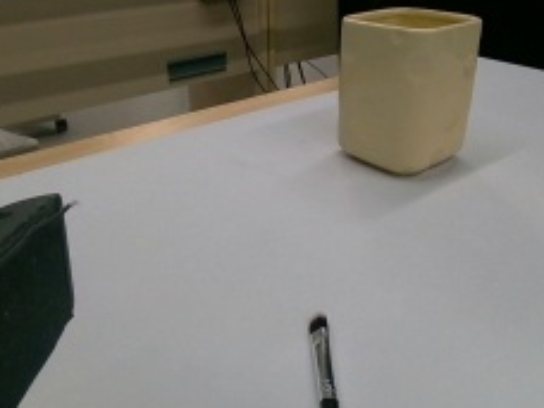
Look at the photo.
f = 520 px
The cup — depth?
Answer: 344 mm
Before I do anything, I need to know how wide the cup is.
Answer: 99 mm
